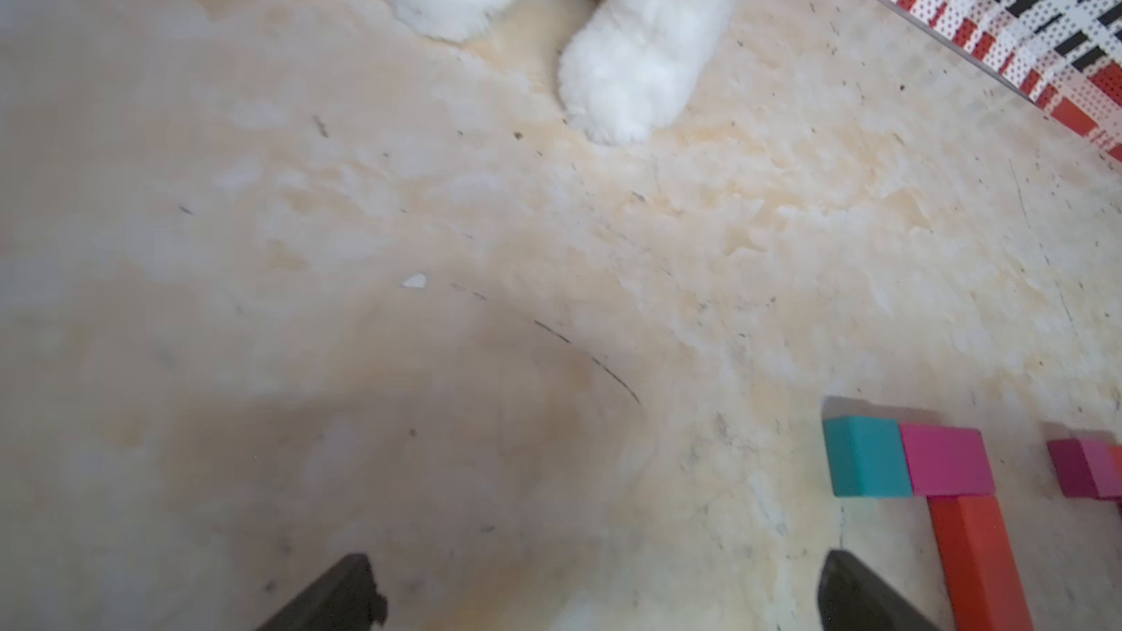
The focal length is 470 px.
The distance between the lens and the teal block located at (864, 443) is 19 cm.
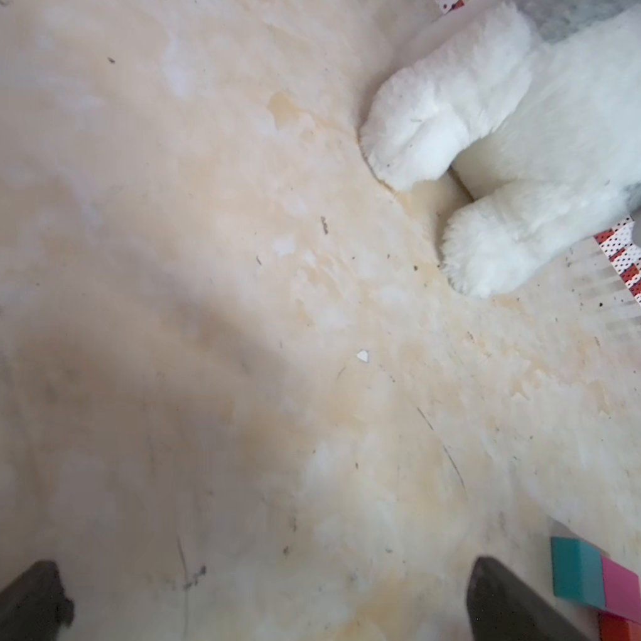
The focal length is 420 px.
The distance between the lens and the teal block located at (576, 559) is 24 cm.
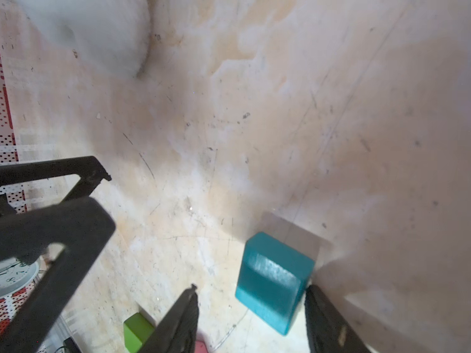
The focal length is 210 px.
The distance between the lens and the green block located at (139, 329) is 19 cm.
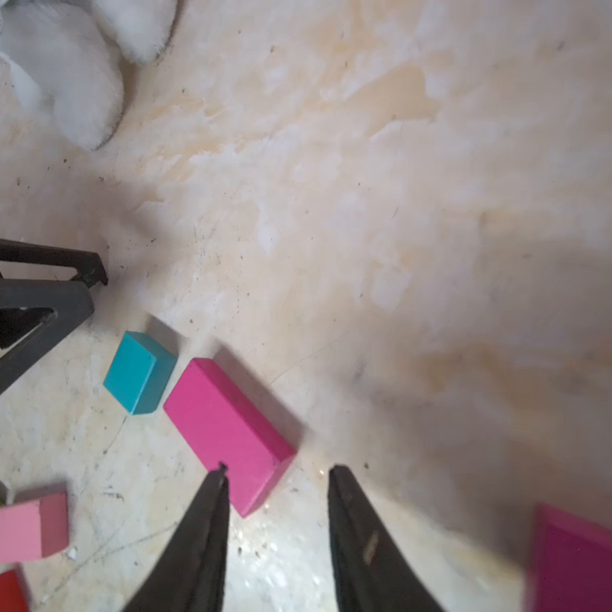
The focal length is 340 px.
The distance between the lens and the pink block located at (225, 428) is 14 cm.
